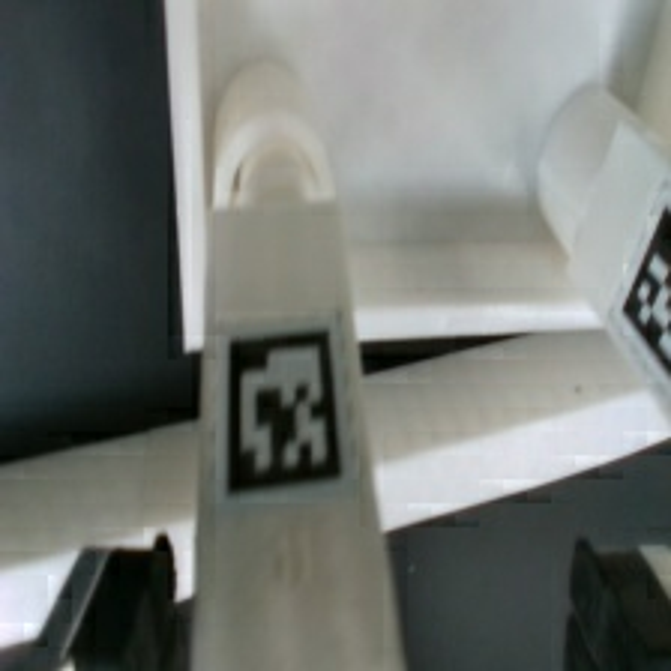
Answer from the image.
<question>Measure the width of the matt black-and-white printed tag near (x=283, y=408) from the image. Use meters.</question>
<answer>0.019 m</answer>
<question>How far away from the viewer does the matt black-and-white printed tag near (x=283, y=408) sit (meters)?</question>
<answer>0.088 m</answer>
